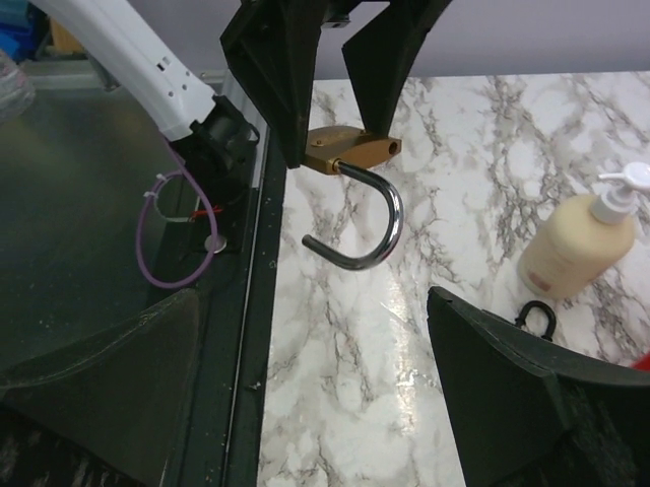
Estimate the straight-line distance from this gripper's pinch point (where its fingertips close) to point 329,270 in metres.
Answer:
0.362

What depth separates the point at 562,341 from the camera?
44.8 cm

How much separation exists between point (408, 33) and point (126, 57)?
299 millimetres

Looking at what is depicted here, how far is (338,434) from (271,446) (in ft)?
0.231

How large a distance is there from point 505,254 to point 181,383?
46.9 cm

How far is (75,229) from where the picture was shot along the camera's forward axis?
22.20 inches

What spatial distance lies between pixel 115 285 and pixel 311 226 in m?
0.268

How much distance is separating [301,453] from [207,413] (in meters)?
0.111

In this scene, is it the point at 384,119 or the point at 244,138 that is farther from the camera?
the point at 244,138

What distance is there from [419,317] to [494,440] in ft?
1.280

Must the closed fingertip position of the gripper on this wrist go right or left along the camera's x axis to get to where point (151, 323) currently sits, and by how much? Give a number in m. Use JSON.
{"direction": "left", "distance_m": 0.042}

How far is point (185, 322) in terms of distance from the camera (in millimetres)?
134

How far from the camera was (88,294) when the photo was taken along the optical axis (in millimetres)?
511

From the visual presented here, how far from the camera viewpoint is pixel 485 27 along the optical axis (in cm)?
64.7

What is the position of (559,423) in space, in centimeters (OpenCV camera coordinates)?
(3.8, 3.0, 6.5)

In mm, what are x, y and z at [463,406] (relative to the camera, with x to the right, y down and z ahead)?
(38, 45, 110)

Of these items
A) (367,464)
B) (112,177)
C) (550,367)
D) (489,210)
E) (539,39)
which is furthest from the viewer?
(539,39)

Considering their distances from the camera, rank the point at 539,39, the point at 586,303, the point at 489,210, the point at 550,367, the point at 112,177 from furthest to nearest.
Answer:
the point at 539,39
the point at 112,177
the point at 489,210
the point at 586,303
the point at 550,367

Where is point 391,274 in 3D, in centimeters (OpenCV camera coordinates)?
(8.0, 3.6, 50.3)

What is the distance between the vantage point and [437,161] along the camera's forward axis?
592mm

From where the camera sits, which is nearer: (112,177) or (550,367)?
(550,367)

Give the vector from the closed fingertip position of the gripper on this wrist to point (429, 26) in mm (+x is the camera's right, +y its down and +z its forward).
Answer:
(67, -152, 90)

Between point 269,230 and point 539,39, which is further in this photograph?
point 539,39

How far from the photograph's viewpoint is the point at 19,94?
0.684 meters

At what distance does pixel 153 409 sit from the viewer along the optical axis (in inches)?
4.27

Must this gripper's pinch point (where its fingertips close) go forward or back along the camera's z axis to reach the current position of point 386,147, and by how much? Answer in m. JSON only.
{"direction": "forward", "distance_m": 0.112}

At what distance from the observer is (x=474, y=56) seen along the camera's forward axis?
0.688 m
